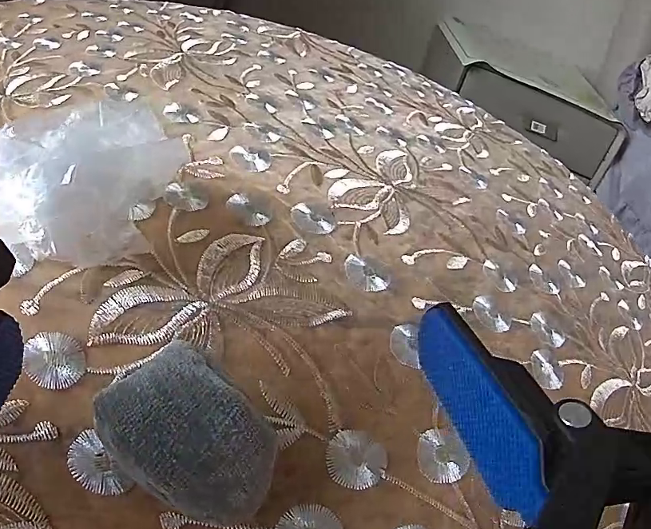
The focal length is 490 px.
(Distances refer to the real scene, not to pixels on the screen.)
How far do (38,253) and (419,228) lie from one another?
0.675ft

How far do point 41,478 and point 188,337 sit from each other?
0.081m

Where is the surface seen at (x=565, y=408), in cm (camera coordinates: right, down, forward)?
(4.7, 2.9, 8.3)

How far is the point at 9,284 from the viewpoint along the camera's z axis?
171 mm

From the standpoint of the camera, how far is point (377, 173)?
1.029 feet

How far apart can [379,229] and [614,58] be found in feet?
4.158

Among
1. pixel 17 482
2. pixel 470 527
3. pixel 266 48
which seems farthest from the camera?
pixel 266 48

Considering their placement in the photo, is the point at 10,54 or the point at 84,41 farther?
the point at 84,41

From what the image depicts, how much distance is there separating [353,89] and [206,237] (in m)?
0.231

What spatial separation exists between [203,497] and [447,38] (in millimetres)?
1175

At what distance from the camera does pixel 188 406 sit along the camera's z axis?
0.396 ft

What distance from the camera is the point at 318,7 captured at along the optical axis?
1.194 meters

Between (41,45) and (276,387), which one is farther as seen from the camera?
(41,45)

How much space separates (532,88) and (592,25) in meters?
0.481

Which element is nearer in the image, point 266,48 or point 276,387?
point 276,387

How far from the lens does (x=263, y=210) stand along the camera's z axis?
0.256 m

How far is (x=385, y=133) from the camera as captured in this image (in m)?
0.357

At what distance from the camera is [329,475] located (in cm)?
16.8

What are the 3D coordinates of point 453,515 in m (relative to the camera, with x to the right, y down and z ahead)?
(0.054, 0.098, 0.170)

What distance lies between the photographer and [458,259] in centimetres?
27.9

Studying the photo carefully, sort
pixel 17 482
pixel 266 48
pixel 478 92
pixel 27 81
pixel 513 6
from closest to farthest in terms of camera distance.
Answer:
1. pixel 17 482
2. pixel 27 81
3. pixel 266 48
4. pixel 478 92
5. pixel 513 6

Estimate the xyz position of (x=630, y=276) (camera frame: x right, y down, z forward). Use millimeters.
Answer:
(242, 20, 333)

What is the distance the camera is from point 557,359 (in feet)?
0.805
